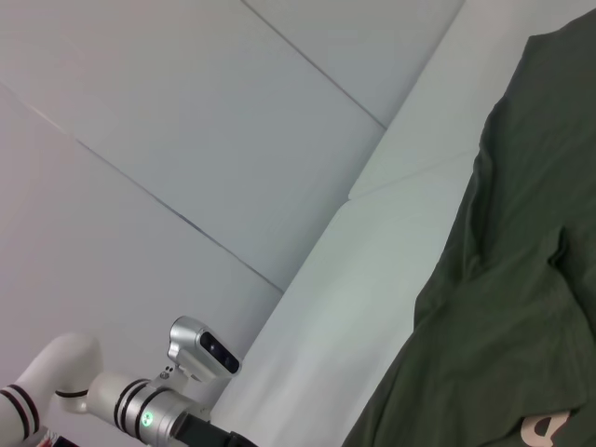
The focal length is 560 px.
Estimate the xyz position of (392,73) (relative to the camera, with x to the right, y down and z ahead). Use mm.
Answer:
(189, -323, 1197)

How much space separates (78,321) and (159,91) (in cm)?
43.2

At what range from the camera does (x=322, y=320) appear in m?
0.80

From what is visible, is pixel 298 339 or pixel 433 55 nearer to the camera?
pixel 298 339

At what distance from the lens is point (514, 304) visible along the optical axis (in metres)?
0.45

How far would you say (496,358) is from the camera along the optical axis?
0.43 meters

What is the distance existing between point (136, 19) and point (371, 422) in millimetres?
836

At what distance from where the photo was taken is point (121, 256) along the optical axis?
1.01m

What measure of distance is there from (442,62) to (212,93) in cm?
45.4

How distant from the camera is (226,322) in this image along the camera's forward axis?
106.6 centimetres

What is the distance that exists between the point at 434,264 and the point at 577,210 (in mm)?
187

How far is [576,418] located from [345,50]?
3.118 ft

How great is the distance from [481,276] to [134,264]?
26.91 inches

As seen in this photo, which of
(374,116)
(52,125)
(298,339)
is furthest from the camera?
(374,116)

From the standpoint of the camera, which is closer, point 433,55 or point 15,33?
point 15,33

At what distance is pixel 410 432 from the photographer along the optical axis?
45.9 centimetres

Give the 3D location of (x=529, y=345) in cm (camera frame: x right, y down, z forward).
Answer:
(16.4, 8.6, 41.3)

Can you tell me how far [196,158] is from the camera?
3.471 ft

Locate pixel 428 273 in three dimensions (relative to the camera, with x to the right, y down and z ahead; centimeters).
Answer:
(14.0, 5.3, 62.9)

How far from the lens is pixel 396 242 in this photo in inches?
29.79

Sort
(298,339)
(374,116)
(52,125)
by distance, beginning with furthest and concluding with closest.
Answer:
(374,116), (52,125), (298,339)

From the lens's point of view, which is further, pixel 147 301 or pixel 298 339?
pixel 147 301

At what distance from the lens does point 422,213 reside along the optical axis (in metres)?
0.75
